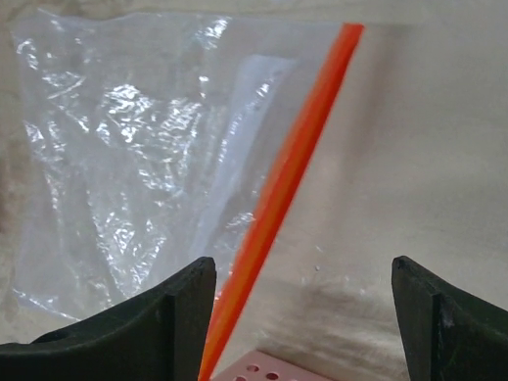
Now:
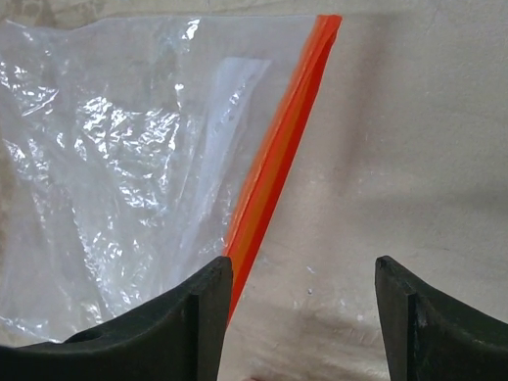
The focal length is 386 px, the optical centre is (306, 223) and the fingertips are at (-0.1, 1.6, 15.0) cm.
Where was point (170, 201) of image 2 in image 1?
[187, 184]
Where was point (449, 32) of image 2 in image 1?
[452, 44]
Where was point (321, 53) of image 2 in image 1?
[345, 56]
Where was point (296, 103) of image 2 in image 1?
[320, 99]
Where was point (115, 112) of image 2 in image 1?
[141, 99]
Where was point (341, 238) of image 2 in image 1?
[348, 220]
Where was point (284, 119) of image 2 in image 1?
[309, 112]
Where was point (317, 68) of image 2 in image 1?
[341, 69]
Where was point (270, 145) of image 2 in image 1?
[296, 135]
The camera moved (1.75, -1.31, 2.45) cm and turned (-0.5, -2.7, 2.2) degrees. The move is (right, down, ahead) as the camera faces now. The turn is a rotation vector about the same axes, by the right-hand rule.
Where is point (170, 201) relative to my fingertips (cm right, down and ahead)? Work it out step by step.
Match in image 1: (187, 184)
Lens distortion: small
Without the rotation = (187, 184) rotated by (0.5, 2.7, -2.2) degrees = (205, 185)
Disparity in x = 205 - 170 = 35 px
Pixels from centre = 205 - 306 = -101 px
Depth = (focal length · move right - pixels from centre · move ahead) / disparity = (386 · 1.75 - (-101) · 2.45) / 35 = (675.5 - (-247.45)) / 35 = 922.95 / 35 = 26.4 cm
Right of the camera = (x - centre x) · depth / focal length = (170 - 306) · 26.4 / 386 = -9.3 cm
Down from the camera = (y - centre y) · depth / focal length = (201 - 223) · 26.4 / 386 = -1.5 cm
Offset = (right, down, depth) - fingertips = (-9.3, -1.5, 26.4) - (-0.1, 1.6, 15.0) = (-9.2, -3.1, 11.4) cm
Would the fingertips close on that exact spot? no
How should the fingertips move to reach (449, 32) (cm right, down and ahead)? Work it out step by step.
Match in image 1: (452, 44)
Lens distortion: small
Without the rotation = (452, 44) rotated by (0.5, 2.7, -2.2) degrees = (467, 30)
Disparity in x = 467 - 449 = 18 px
Pixels from centre = 467 - 306 = 161 px
Depth = (focal length · move right - pixels from centre · move ahead) / disparity = (386 · 1.75 - 161 · 2.45) / 18 = (675.5 - 394.45) / 18 = 281.05 / 18 = 15.6 cm
Right of the camera ≈ 5.9 cm
Down from the camera ≈ -7.8 cm
Offset = (right, down, depth) - fingertips = (5.9, -7.8, 15.6) - (-0.1, 1.6, 15.0) = (6.0, -9.4, 0.6) cm
Would the fingertips close on that exact spot? no
